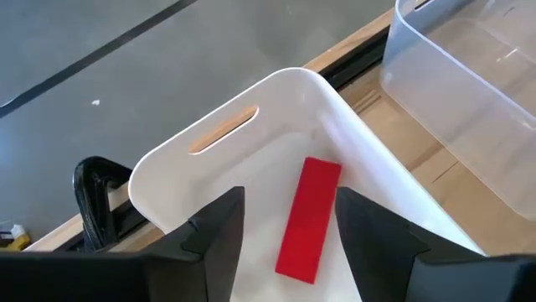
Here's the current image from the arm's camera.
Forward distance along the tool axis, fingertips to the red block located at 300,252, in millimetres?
67 mm
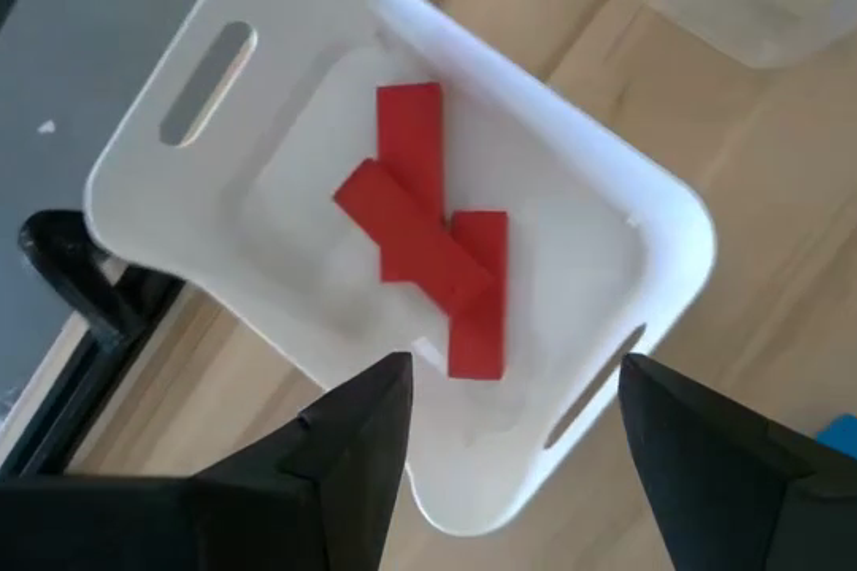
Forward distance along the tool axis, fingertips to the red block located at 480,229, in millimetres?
131 mm
